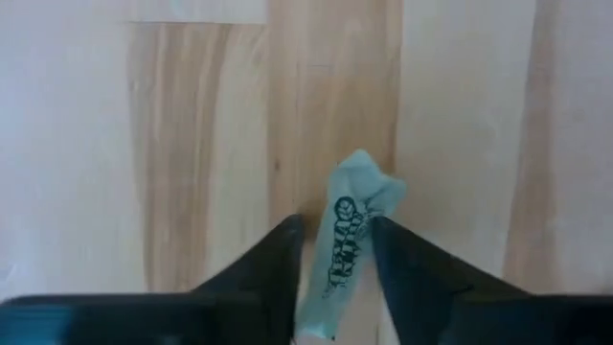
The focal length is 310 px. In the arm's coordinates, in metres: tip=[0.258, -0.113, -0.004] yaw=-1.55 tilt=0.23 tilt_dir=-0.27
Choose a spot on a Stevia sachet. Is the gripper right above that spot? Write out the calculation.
Stevia sachet: pixel (347, 239)
Spot straight below the gripper: (337, 229)
Gap right in the picture ≈ 0.001 m
Gap up in the picture ≈ 0.001 m
Picture right, in the arm's axes = (cos(yaw), sin(yaw)) = (cos(-1.55), sin(-1.55)) = (0.021, -1.000)
Picture up, in the arm's axes = (-sin(yaw), cos(yaw)) = (1.000, 0.021)
Move = gap right * picture right + gap up * picture up = 0.001 * (0.021, -1.000) + 0.001 * (1.000, 0.021) = (0.001, -0.001) m
Goal = tip + move = (0.258, -0.113) + (0.001, -0.001) = (0.259, -0.114) m
Distance to move = sqrt(0.001^2 + (-0.001)^2) = 0.001 m
Lined up (within 0.02 m)? 0.001 < 0.02, so yes
